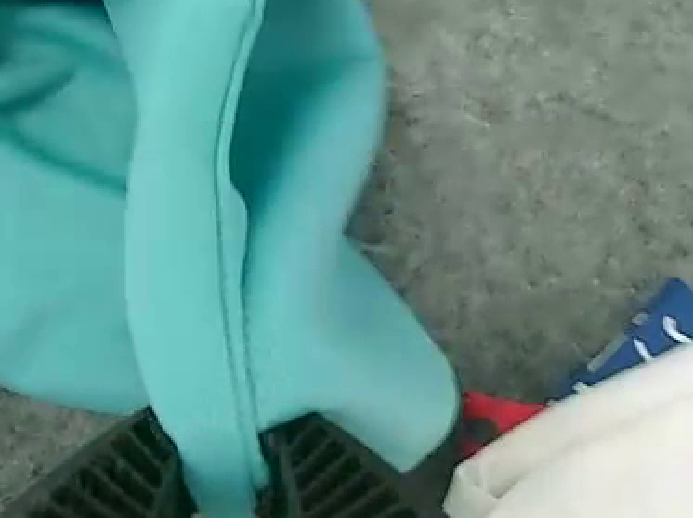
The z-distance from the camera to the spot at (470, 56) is 11.2 in.
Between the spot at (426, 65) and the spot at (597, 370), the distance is 4.7 in.
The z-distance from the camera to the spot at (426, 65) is 11.0 in.
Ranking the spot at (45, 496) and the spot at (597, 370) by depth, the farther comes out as the spot at (597, 370).
